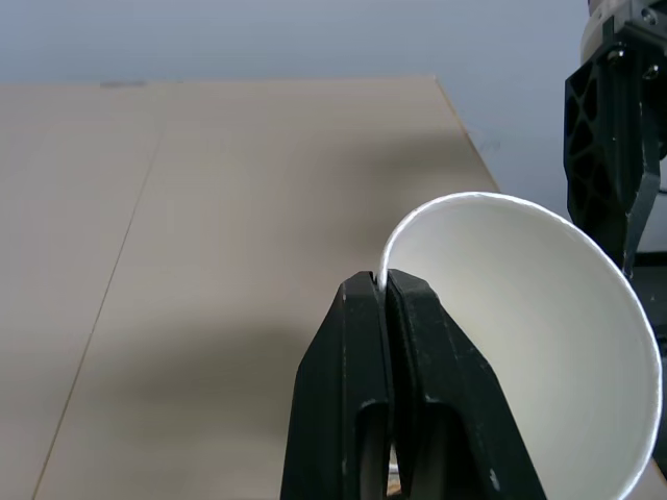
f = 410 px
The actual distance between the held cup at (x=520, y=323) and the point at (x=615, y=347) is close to 0.027 metres.
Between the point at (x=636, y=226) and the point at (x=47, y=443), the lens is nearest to the point at (x=636, y=226).
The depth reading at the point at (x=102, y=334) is 0.328 metres.
